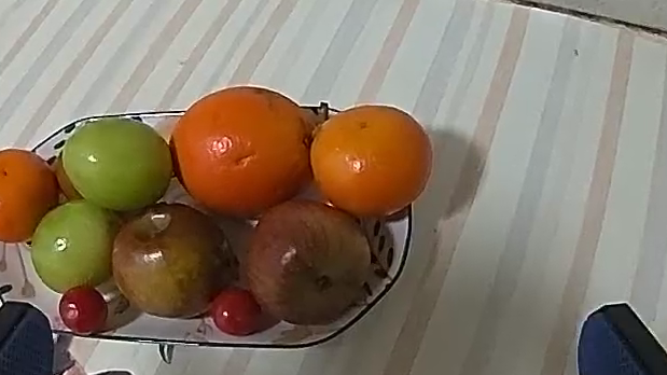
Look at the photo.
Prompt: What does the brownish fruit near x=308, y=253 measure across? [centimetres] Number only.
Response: 6.5

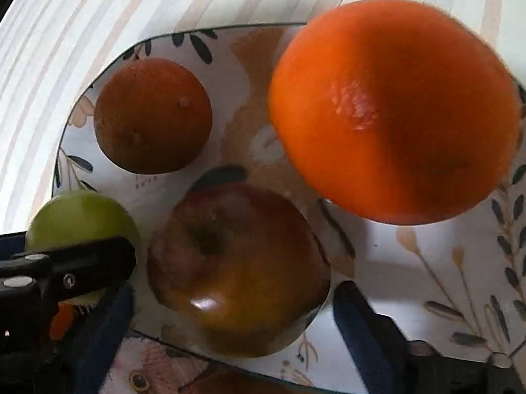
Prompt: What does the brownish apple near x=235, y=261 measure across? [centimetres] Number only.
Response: 6.2

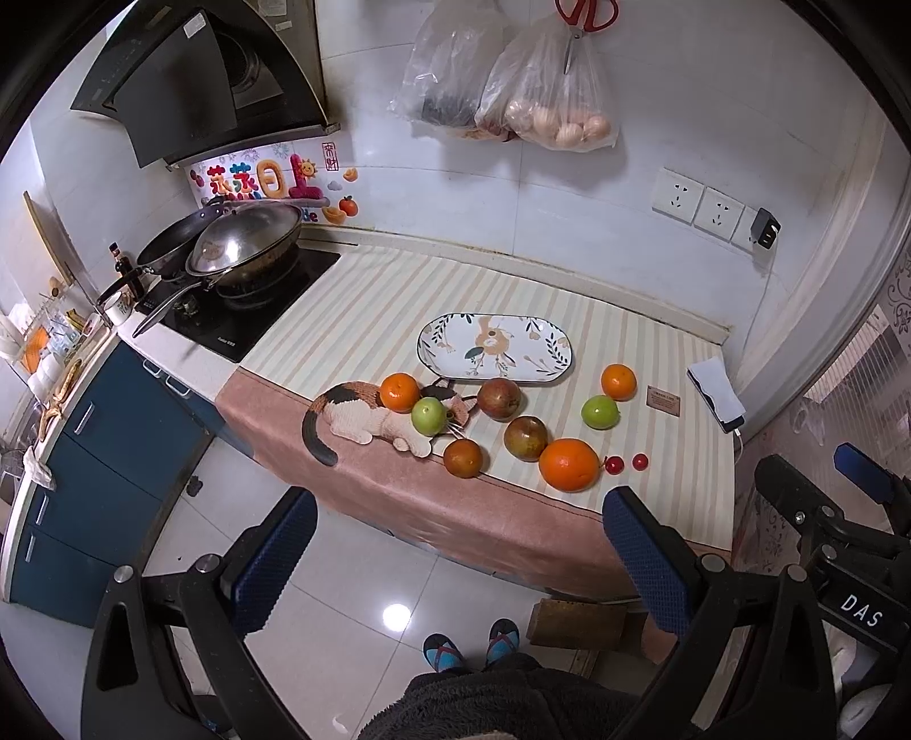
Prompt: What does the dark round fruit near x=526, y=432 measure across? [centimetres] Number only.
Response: 6.3

